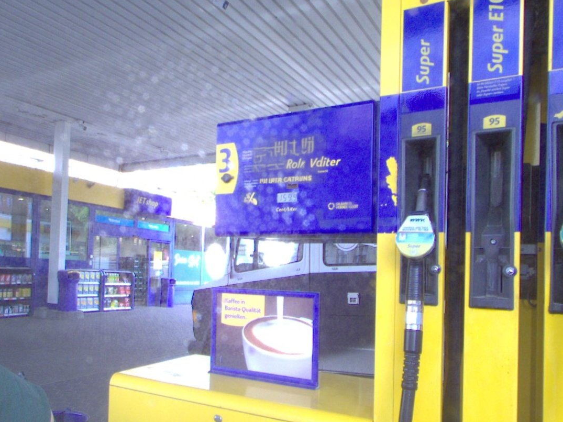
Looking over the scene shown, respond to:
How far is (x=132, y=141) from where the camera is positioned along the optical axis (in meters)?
14.0

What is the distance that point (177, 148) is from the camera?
14.9 metres

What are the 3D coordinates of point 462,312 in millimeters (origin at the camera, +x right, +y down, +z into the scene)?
(1646, 913, 4997)

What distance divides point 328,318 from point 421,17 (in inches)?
180

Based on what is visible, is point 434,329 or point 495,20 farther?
point 434,329

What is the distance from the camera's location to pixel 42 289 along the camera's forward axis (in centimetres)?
1221

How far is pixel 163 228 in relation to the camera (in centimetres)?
1684

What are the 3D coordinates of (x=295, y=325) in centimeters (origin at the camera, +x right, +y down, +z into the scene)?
(14, 123, 571)

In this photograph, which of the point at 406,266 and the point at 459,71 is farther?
the point at 406,266

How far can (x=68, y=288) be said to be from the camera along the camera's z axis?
11.4 m

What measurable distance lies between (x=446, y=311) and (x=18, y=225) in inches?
617

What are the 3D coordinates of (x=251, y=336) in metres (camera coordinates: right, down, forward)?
(-0.35, 1.39, 5.84)

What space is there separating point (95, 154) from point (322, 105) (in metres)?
15.6

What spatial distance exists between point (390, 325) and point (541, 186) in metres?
4.34

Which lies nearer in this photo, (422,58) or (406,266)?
(406,266)

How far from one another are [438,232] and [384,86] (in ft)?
1.24

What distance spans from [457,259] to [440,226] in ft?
0.36

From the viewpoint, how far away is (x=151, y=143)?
46.9ft

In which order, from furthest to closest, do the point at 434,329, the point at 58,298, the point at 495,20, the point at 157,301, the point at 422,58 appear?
the point at 157,301 → the point at 58,298 → the point at 434,329 → the point at 422,58 → the point at 495,20

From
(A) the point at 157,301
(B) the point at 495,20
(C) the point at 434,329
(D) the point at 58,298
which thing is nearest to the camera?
(B) the point at 495,20

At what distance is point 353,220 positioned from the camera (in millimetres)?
1463

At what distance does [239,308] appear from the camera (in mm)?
6014

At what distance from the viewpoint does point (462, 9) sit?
1.23m
